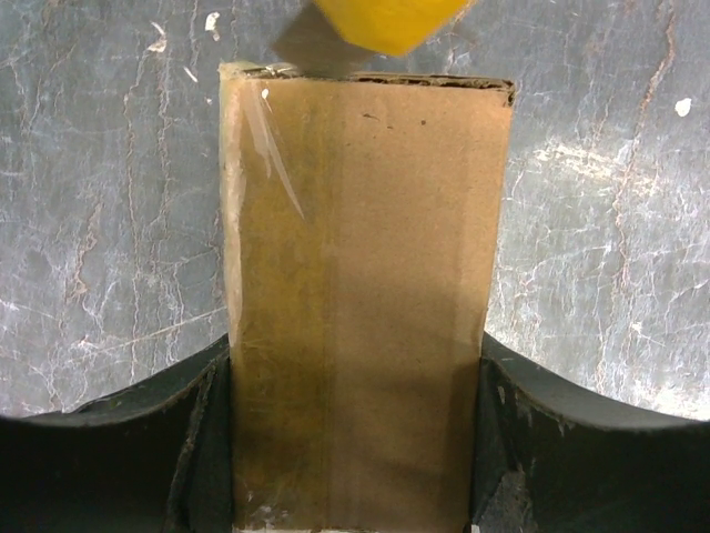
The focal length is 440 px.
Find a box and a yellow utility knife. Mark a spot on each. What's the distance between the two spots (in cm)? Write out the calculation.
Box: at (363, 180), depth ≈ 9.2 cm
Yellow utility knife: at (346, 24), depth ≈ 7.0 cm
Difference across the image ≈ 2.1 cm
Depth difference = 9.2 - 7.0 = 2.2 cm
Straight-line distance = √(difference across the image² + depth difference²) = √(2.1² + 2.2²) = 3.0 cm
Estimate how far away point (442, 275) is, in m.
0.096
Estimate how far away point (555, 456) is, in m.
0.066
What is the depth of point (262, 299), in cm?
9.7
